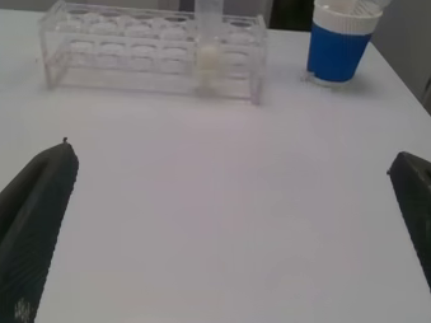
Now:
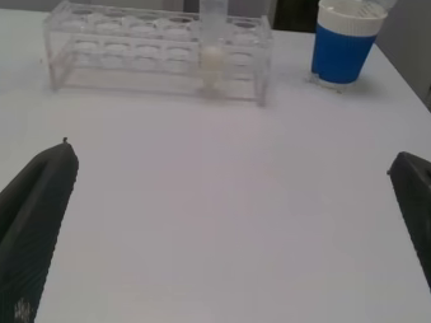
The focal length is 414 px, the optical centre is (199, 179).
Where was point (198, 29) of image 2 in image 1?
[194, 29]
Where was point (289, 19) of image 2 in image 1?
[285, 18]
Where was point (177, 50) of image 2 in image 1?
[173, 49]
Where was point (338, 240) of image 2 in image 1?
[334, 239]
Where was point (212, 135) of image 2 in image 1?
[208, 134]
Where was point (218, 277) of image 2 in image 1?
[213, 276]
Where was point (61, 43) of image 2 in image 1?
[57, 43]
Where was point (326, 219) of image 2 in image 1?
[321, 217]
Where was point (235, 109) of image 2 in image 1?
[231, 109]
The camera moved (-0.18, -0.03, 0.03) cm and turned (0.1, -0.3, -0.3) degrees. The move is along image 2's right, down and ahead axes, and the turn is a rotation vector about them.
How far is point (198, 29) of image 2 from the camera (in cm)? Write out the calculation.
Same point in image 1: (194, 29)
Lens distortion: small
With the camera's turn undone = (194, 29) rotated by (-0.1, 0.3, 0.3) degrees = (197, 30)
Shift in x = 197 - 198 = -1 px, too small to triangulate
Depth by eye: about 43.9 cm
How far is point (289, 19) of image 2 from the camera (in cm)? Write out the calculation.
Same point in image 1: (285, 18)
Lens distortion: small
With the camera's turn undone = (285, 18) rotated by (-0.1, 0.3, 0.3) degrees = (288, 19)
Shift in x = 288 - 289 = -1 px, too small to triangulate
Depth by eye: about 259.5 cm
